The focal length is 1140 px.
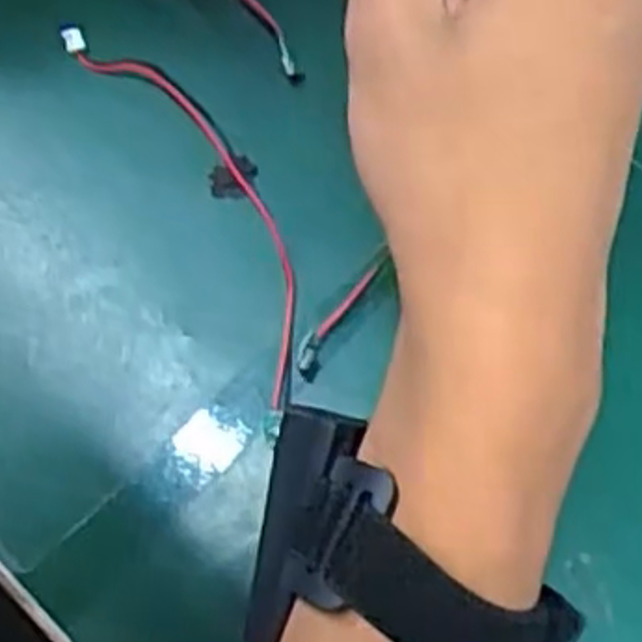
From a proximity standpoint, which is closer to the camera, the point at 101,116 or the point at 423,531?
the point at 423,531

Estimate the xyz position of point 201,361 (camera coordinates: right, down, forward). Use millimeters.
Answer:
(-39, 13, 371)

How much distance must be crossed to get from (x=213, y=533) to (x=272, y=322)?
0.070 meters

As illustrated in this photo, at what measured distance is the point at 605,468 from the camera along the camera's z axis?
36.3cm

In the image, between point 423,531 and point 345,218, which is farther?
point 345,218

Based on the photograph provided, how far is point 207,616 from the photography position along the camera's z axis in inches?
13.61

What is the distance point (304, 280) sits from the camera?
37.6 centimetres

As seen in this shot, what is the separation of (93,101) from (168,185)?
0.125 feet

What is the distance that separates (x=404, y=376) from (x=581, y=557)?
12.0 cm

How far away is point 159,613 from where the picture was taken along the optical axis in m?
0.347

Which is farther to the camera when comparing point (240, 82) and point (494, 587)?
point (240, 82)

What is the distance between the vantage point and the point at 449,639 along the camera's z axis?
0.877 ft

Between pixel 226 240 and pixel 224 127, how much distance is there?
0.038 meters

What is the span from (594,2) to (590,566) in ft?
0.606

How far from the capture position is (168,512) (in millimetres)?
358

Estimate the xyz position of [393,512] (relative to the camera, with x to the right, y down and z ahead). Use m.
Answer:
(0.017, 0.045, 0.270)

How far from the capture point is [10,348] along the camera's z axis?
1.214 ft

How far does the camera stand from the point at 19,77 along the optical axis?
382 millimetres

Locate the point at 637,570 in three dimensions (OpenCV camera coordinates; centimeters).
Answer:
(9.9, 7.8, 35.8)

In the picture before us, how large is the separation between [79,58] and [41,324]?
0.090 m

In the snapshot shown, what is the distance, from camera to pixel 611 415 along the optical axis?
0.366 meters
